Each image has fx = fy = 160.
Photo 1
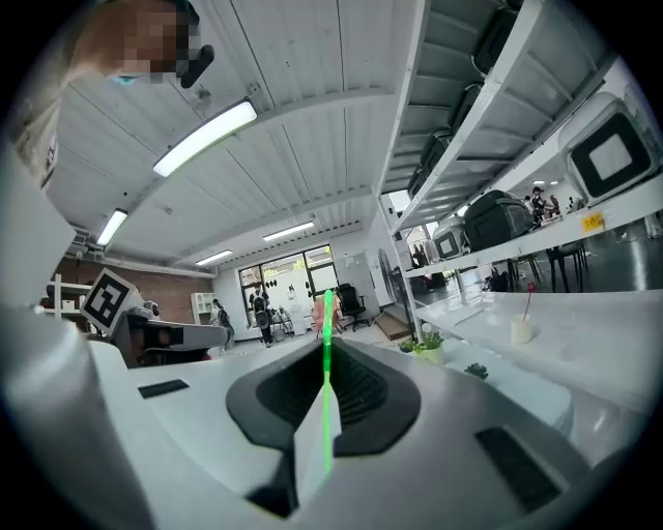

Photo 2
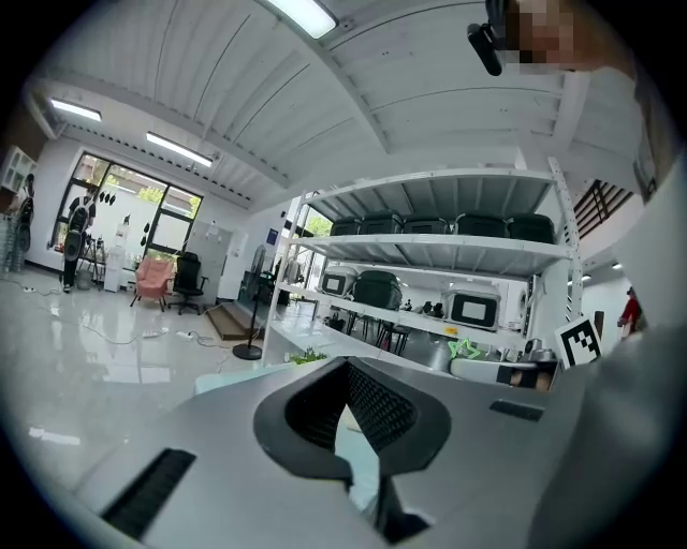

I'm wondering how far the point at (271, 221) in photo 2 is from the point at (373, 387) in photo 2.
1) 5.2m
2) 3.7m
1
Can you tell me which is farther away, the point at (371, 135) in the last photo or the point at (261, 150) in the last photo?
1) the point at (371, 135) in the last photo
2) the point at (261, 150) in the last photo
2
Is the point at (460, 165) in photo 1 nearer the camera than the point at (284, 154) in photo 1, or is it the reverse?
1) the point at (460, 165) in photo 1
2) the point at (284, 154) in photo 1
1
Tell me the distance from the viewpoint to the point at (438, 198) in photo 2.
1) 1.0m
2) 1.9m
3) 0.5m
1
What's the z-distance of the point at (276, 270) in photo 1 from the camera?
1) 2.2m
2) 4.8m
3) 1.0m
2
